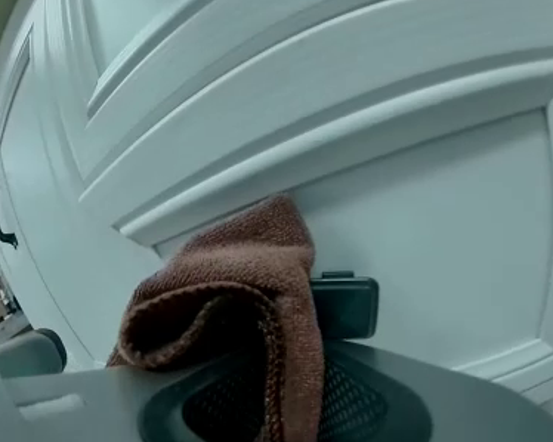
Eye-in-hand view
How far back from the lens is pixel (484,145)?
Options: 0.13 m | 0.59 m | 0.06 m | 0.27 m
0.06 m
What depth would a depth sensor at the camera report for pixel (500,289)?
Options: 0.32 m | 0.07 m | 0.03 m | 0.15 m
0.07 m
Find the depth of pixel (190,263).
Options: 0.15 m | 0.09 m
0.09 m
Give me the depth of pixel (144,175).
Options: 0.22 m | 0.10 m
0.10 m
Please report the distance between the lens and pixel (308,362).
Options: 0.04 m | 0.08 m
0.08 m
